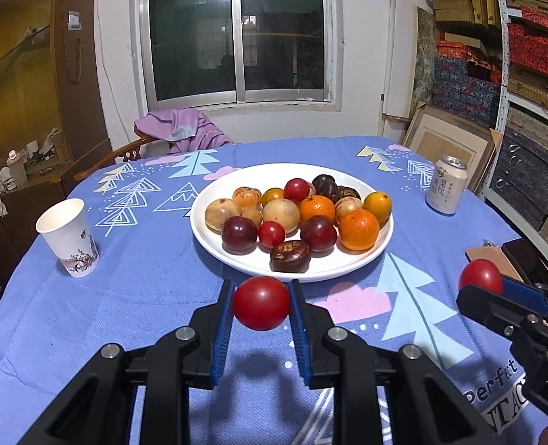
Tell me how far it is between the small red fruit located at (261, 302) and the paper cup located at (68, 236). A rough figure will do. roughly 246 mm
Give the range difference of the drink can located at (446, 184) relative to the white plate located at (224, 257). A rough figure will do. roughly 104 mm
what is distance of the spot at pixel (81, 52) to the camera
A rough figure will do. roughly 705 mm
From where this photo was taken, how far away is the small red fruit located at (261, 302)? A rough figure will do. roughly 106 mm
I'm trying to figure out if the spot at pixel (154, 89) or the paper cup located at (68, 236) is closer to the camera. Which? the paper cup located at (68, 236)
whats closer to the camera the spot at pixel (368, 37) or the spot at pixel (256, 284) the spot at pixel (256, 284)
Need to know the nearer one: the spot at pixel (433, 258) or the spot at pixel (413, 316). the spot at pixel (413, 316)
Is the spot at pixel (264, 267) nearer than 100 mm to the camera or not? no
